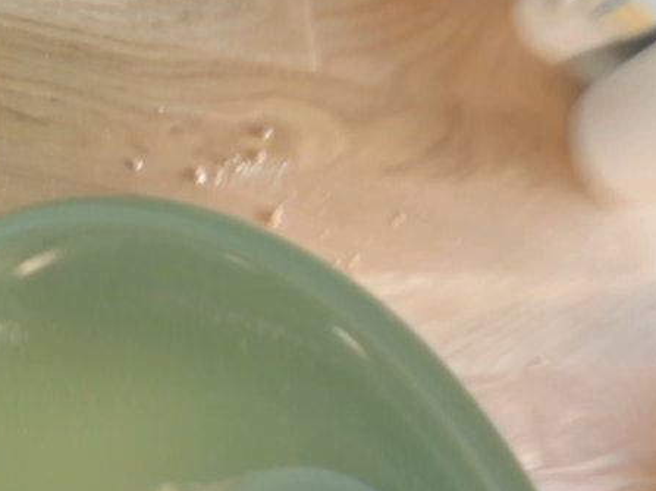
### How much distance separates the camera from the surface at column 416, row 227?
42.7 cm

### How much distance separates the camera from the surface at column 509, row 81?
49.8 cm

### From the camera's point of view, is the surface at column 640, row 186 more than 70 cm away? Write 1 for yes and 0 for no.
0

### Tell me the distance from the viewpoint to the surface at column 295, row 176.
39.4 cm

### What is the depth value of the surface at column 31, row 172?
32.7 cm

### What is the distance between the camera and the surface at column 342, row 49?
43.1 cm

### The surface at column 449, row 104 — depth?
46.4 cm

